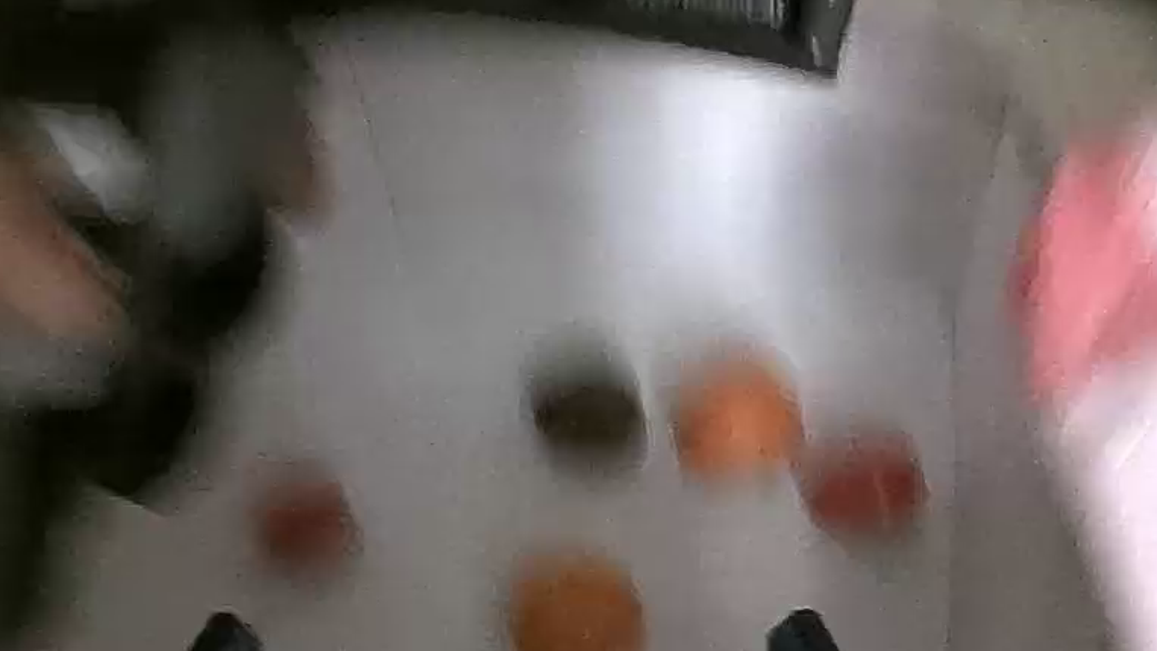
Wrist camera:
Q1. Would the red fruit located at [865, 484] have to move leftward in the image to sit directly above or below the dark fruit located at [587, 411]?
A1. Yes

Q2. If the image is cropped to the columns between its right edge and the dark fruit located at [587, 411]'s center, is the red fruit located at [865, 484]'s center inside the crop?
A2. Yes

